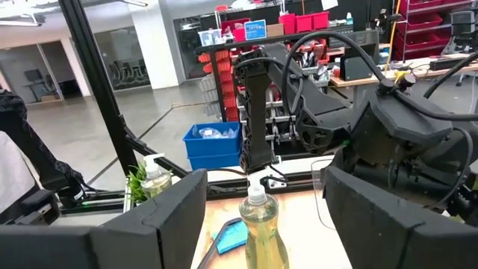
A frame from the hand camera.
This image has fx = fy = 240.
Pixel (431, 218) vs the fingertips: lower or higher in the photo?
lower
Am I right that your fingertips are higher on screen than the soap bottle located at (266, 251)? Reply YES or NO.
YES
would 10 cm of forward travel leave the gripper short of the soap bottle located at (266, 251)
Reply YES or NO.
YES
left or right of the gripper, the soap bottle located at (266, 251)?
right
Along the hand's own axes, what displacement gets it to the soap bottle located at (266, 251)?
3.0 cm to the right, then 24.4 cm down, then 19.1 cm forward
